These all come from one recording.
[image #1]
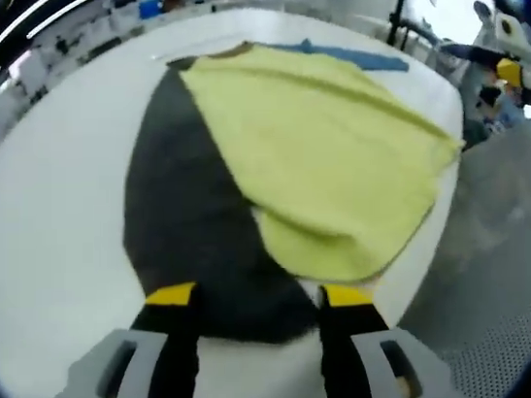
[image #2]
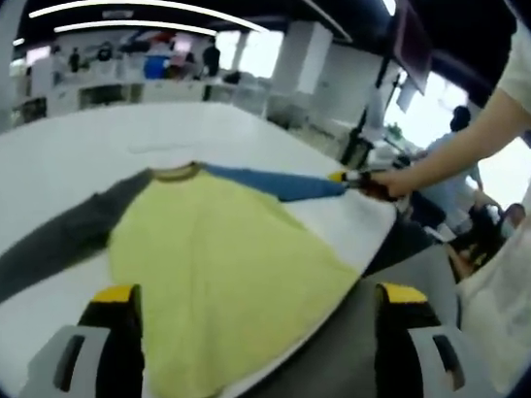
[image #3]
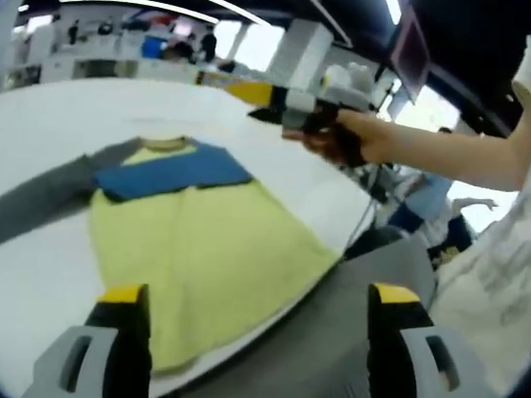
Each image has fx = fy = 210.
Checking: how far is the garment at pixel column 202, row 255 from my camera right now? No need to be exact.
255 millimetres

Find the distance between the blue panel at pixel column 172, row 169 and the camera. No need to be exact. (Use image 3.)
359 millimetres

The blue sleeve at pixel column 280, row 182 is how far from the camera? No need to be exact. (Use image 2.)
535 millimetres

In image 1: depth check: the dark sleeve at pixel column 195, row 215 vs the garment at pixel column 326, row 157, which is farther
the garment

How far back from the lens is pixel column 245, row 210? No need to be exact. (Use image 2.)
401 millimetres

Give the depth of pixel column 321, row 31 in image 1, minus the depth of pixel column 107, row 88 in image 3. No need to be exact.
-96 millimetres

